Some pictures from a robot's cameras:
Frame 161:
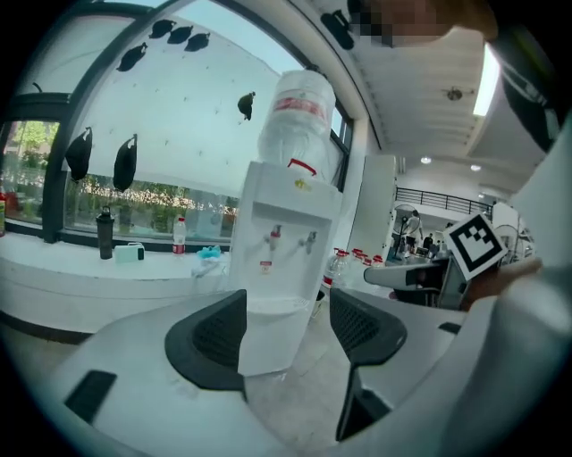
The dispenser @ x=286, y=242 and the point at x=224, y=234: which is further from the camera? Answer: The point at x=224, y=234.
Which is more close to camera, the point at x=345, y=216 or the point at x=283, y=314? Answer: The point at x=283, y=314.
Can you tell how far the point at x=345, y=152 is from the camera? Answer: Approximately 1805 mm.
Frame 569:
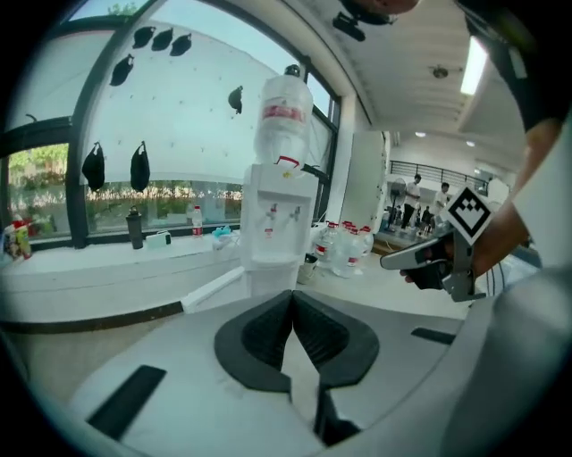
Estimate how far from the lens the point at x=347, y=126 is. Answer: Approximately 1709 mm.
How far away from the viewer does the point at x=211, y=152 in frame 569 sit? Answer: Approximately 830 mm.
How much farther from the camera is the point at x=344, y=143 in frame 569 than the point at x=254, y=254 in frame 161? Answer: 1431 mm.
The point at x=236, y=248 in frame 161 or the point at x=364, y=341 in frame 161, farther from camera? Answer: The point at x=236, y=248 in frame 161.
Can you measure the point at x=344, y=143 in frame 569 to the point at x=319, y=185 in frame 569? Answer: Approximately 781 mm.
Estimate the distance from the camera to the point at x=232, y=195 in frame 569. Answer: Approximately 1063 mm.
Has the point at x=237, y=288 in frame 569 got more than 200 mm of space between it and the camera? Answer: Yep.
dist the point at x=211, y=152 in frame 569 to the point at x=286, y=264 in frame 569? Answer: Approximately 935 mm.
